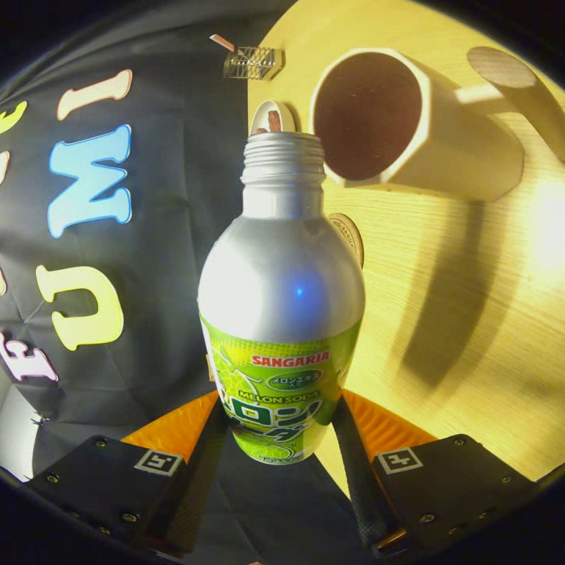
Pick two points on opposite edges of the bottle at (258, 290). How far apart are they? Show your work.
Real size ≈ 5.7 cm
Edge pixels: (201, 276), (361, 317)
Size in the image = √((361 − 201)² + (317 − 276)²) = 165 px
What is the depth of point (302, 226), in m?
0.078
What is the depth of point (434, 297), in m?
0.195
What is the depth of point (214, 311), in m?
0.080
